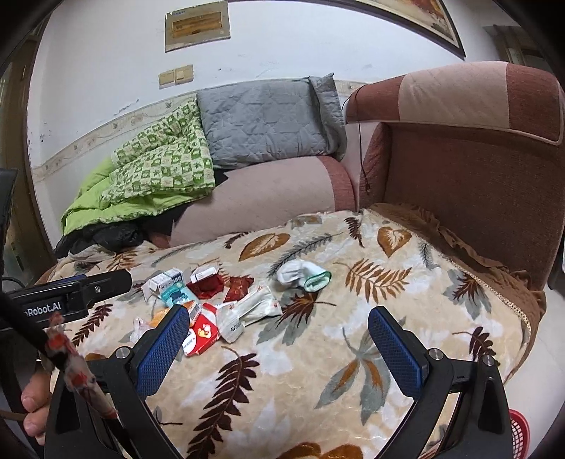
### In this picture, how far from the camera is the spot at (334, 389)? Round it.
8 in

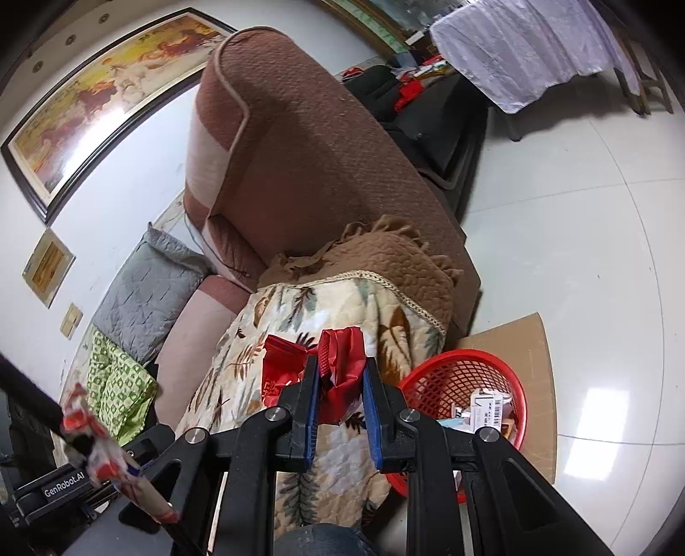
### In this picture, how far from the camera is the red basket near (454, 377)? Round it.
14 in

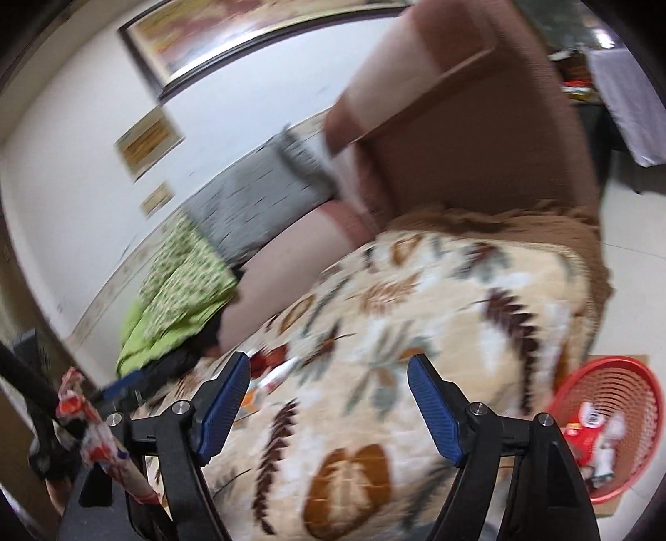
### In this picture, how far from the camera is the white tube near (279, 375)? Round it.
19 in

